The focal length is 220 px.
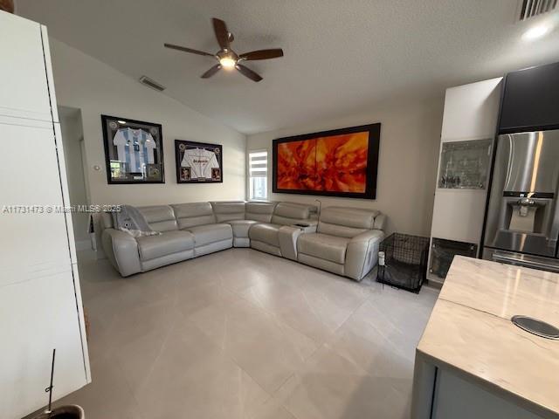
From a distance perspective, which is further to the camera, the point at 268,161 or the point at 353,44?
the point at 268,161

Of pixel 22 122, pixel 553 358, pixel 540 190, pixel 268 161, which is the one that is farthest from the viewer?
pixel 268 161

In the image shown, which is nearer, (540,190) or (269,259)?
(540,190)

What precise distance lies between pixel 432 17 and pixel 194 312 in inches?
132

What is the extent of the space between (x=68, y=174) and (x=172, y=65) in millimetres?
2936

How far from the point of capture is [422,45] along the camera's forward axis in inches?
82.2

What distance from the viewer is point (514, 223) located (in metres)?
2.05

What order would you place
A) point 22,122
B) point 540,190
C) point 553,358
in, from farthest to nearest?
1. point 540,190
2. point 22,122
3. point 553,358

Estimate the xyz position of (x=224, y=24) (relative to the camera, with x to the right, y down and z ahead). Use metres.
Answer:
(-0.46, -1.55, 1.85)

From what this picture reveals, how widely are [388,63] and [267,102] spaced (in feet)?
6.19

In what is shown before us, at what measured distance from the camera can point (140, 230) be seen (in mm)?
3430

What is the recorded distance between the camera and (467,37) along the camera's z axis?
1.92m

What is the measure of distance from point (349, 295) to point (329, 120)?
2.95 m

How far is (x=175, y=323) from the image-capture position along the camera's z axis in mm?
2016

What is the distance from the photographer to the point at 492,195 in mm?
2121

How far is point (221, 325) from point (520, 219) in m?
2.90

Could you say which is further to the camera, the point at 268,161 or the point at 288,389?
the point at 268,161

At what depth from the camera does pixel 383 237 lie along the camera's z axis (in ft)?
10.5

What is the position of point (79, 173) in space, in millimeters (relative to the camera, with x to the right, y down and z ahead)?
(-3727, -677, 4121)

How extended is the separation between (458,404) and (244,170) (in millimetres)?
5376

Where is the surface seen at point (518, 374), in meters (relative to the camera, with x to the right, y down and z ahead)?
(0.64, 0.44, 0.59)

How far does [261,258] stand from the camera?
144 inches

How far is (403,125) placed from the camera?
3.17 m
